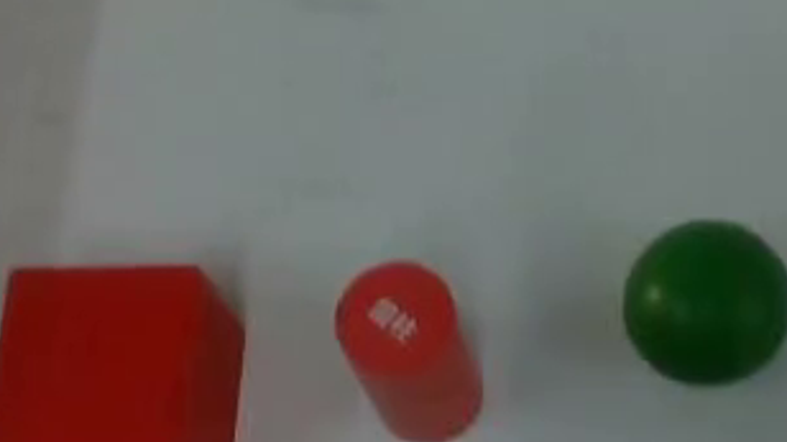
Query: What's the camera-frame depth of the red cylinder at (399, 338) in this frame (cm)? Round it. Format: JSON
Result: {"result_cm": 37}
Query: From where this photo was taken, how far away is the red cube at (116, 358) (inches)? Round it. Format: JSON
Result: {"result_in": 15}
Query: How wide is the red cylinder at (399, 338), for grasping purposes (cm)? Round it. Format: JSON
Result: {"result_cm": 3}
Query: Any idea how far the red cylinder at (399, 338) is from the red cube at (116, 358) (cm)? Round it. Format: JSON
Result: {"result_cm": 7}
